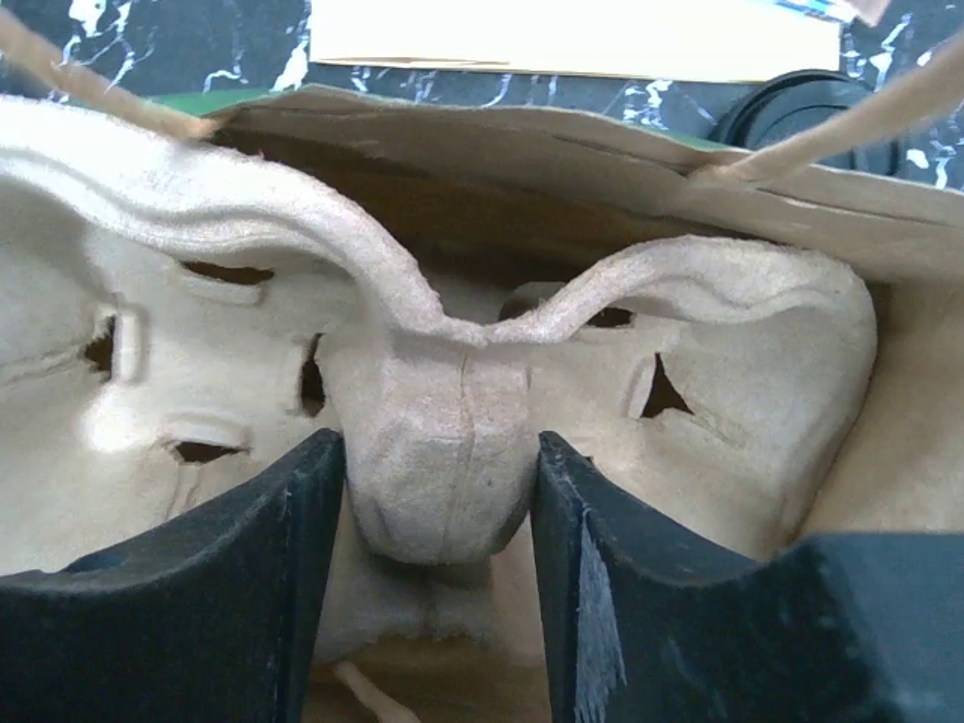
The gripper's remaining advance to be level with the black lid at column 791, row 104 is eight inches.
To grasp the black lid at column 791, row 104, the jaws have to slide right.
